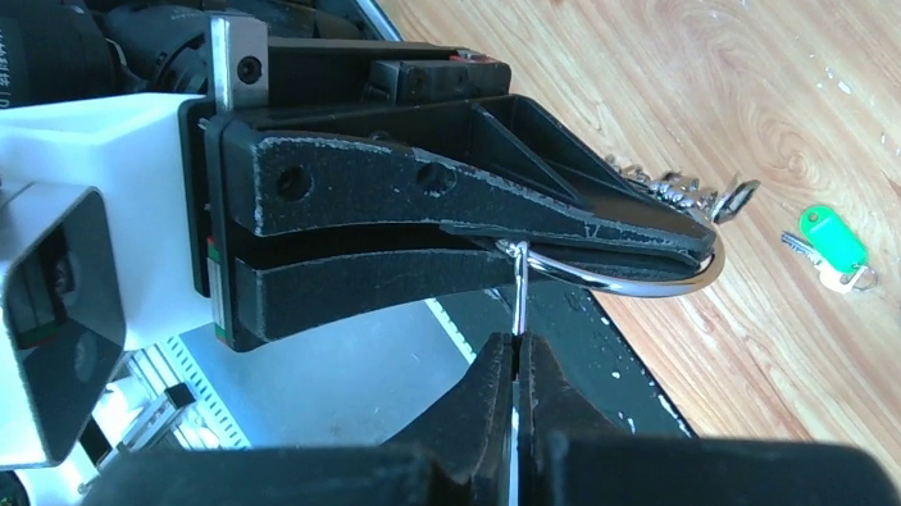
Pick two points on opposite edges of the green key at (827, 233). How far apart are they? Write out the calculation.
Actual size ≈ 4.8 cm
Edges: (807, 209), (858, 268)
Apparent size = sqrt((858 - 807)^2 + (268 - 209)^2) = 78 px
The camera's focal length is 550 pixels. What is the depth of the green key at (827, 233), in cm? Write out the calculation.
Distance from the camera = focal length * actual size / apparent size = 550 * 4.8 / 78 = 33.8 cm
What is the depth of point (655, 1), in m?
0.359
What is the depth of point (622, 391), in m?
0.431
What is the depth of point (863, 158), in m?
0.330
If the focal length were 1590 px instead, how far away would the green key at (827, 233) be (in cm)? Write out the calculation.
Distance from the camera = focal length * actual size / apparent size = 1590 * 4.8 / 78 = 97.8 cm
